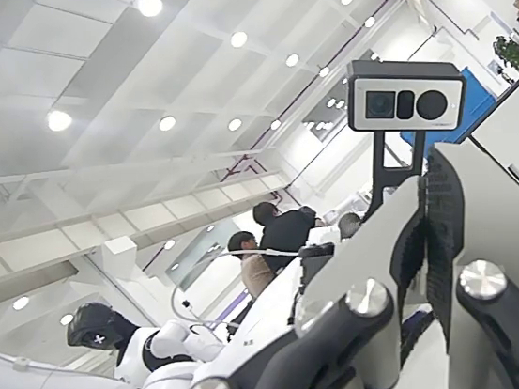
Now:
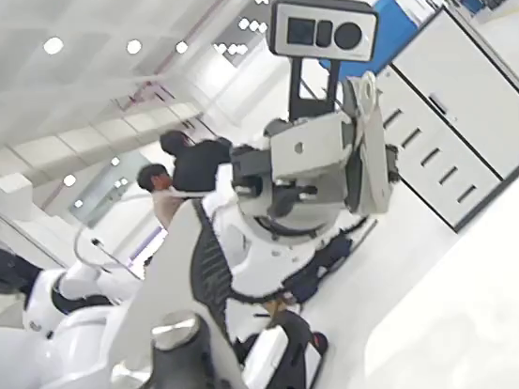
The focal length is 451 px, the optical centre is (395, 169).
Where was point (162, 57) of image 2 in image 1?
[258, 134]
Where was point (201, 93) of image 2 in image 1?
[290, 166]
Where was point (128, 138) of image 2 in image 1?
[223, 207]
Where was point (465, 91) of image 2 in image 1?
out of view
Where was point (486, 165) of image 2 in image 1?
out of view
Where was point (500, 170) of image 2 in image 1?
out of view
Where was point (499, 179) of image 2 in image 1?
out of view
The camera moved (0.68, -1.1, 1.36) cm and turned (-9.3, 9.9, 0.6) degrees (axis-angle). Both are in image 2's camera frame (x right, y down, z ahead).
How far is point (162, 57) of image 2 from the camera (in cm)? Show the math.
Same point in image 1: (258, 134)
Lens distortion: small
With the camera's turn undone = (258, 134) rotated by (9.3, -9.9, -0.6) degrees = (161, 55)
Parallax in y = 55 - 57 = -2 px, too small to triangulate
Estimated depth ≈ 586.0 cm
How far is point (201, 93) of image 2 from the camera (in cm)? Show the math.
Same point in image 1: (290, 166)
Lens distortion: small
With the camera's turn undone = (290, 166) rotated by (9.3, -9.9, -0.6) degrees = (201, 91)
Parallax in y = 91 - 93 = -2 px, too small to triangulate
Estimated depth ≈ 585.8 cm
